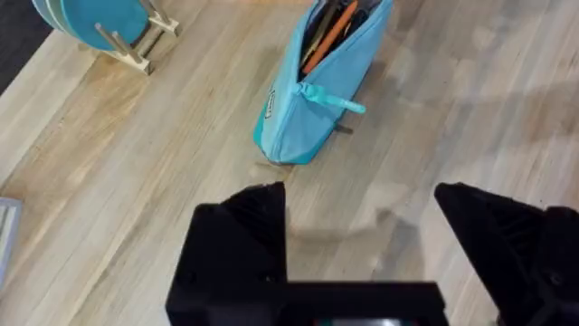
1. How far would I have to move to get from the pen at (330, 36) to the bag at (308, 113) in a straight line? Answer in millimetres.
112 millimeters.
2. What's the range from the camera to the spot at (573, 79)? Answer in millimetres.
411 millimeters.
3. The spot at (118, 212) is it farther from camera than the spot at (211, 231)? Yes or no?
Yes.
4. What's the range from the camera to the bag at (308, 113)? Answer in millimetres.
346 millimeters.
